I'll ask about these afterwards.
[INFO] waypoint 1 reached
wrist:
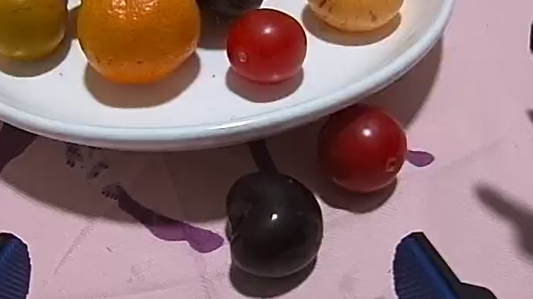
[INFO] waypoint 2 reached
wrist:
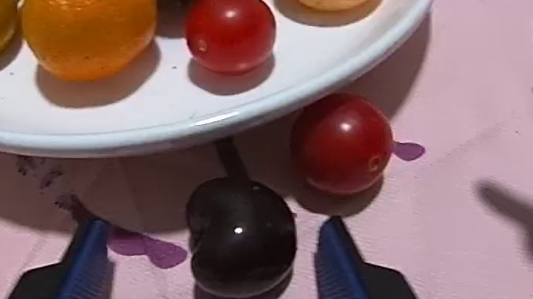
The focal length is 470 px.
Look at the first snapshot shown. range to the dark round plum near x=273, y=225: 12.8 centimetres.
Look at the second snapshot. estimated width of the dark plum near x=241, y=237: 2.6 centimetres.
